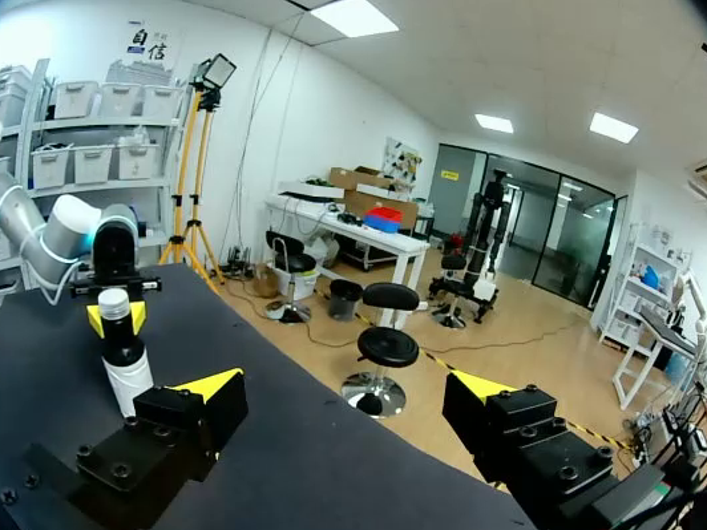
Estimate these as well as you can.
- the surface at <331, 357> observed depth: 1743 millimeters
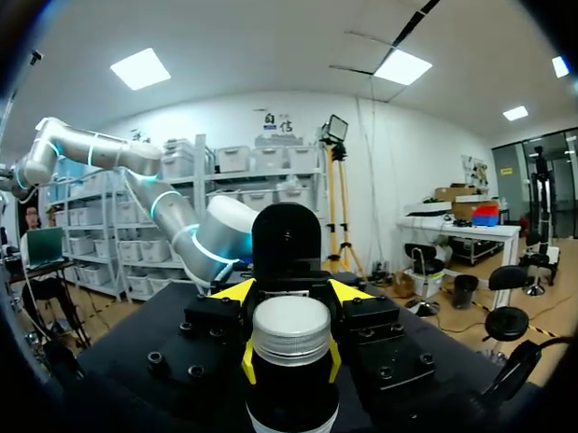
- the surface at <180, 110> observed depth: 2146 millimeters
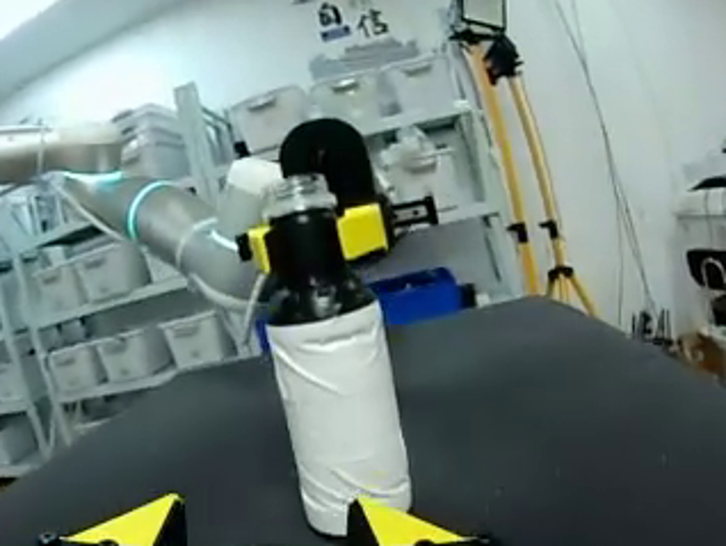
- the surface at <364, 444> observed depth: 234 millimeters
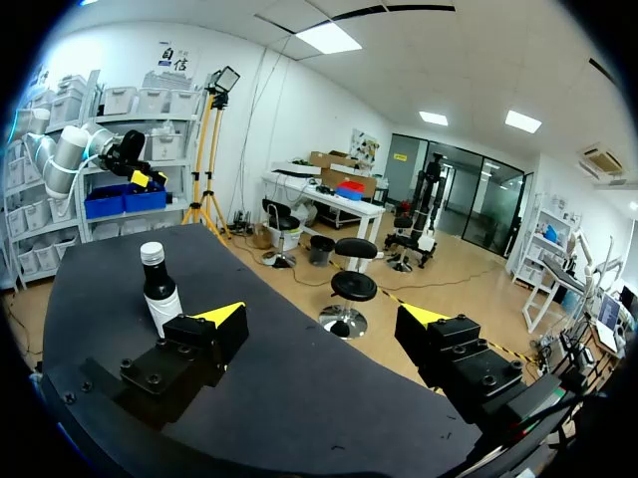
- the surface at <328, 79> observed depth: 2859 millimeters
